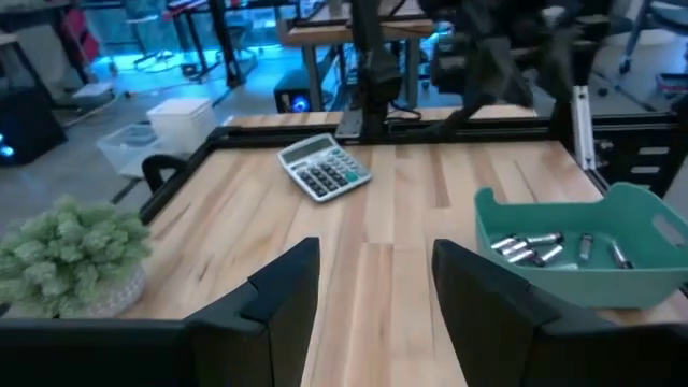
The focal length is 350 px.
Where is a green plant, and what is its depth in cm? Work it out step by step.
Location: (77, 246)
Opposite edges: (38, 216), (97, 296)
Apparent size = √((97 − 38)² + (296 − 216)²) = 99 px
True size ≈ 10.9 cm
Distance from the camera = focal length × true size / apparent size = 350 × 10.9 / 99 = 38.5 cm
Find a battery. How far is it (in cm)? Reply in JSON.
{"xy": [553, 238], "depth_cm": 45.2}
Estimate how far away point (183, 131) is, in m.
2.637
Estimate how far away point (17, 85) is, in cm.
298.9
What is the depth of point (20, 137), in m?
2.883
